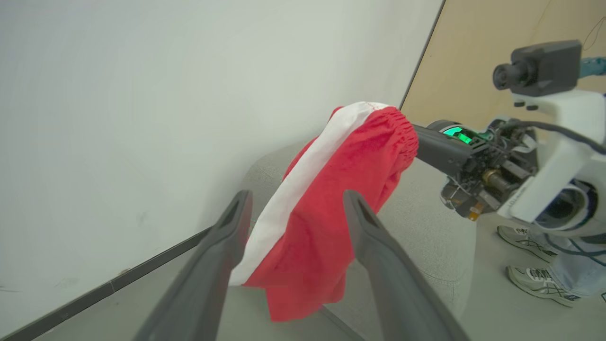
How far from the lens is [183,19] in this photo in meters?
0.412

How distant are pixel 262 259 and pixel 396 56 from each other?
1.436 m

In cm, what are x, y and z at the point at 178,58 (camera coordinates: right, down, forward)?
(-23.4, -20.0, 43.8)

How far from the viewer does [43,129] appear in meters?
0.330

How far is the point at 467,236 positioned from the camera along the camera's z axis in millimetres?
489

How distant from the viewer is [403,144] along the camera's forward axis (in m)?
0.152

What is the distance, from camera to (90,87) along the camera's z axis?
355 mm

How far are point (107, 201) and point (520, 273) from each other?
1.311 meters

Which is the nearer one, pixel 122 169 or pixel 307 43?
pixel 122 169

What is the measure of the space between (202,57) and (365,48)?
753 mm

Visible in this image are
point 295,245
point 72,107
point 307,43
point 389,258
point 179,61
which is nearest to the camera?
point 389,258

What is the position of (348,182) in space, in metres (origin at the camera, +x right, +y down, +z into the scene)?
(0.031, 0.013, 0.153)

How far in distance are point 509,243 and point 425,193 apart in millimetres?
874

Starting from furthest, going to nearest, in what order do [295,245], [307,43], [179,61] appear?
[307,43]
[179,61]
[295,245]

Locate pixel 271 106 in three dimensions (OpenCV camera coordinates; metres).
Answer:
(-0.091, -0.171, 0.703)

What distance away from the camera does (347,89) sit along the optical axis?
103.4cm

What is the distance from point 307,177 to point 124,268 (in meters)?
0.640

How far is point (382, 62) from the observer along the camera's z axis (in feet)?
3.911

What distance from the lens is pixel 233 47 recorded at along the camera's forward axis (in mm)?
516

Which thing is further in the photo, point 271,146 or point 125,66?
point 271,146

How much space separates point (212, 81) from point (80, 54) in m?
0.229

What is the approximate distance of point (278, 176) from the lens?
541 millimetres

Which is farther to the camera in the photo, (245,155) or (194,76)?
(245,155)
